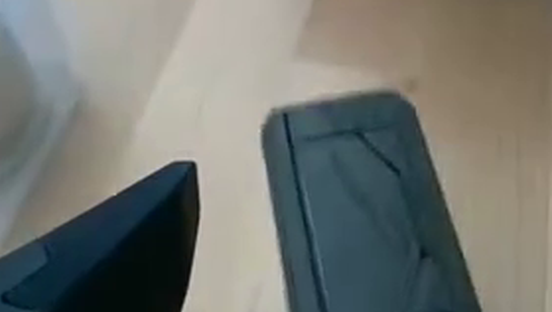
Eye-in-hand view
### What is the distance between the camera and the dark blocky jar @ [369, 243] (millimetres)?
about 109 mm

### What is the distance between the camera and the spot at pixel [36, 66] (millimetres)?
about 248 mm

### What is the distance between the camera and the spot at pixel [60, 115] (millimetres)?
about 234 mm

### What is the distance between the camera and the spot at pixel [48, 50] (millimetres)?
about 252 mm

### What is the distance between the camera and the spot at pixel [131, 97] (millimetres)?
about 236 mm

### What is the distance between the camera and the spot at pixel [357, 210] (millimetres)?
about 112 mm

